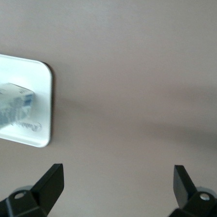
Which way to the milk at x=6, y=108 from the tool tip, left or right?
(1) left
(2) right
1
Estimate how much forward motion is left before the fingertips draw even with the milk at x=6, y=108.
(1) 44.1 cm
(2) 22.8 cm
2
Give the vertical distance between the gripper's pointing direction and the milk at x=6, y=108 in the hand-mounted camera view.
up 2.0 cm
